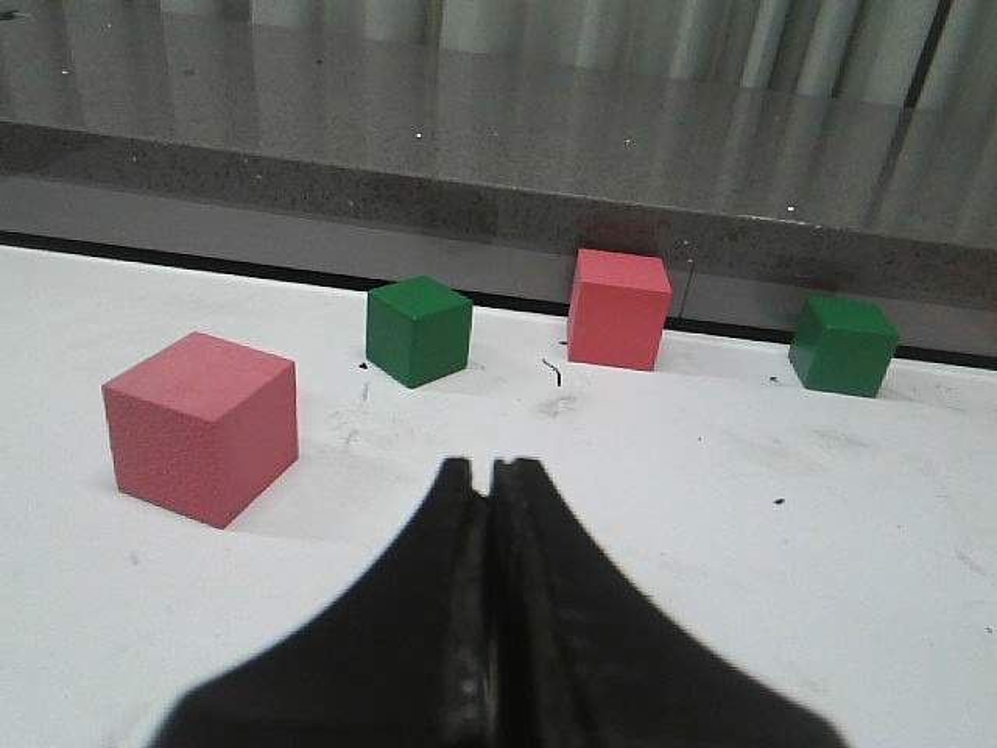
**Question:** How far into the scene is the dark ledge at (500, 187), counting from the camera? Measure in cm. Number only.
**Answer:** 54.6

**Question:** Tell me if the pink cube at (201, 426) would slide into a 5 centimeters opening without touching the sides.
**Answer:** nope

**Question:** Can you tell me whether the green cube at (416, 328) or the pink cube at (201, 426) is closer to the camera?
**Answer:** pink cube

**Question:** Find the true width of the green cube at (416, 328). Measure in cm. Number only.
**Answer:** 6.6

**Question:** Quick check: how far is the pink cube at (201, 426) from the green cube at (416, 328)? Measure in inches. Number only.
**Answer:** 6.1

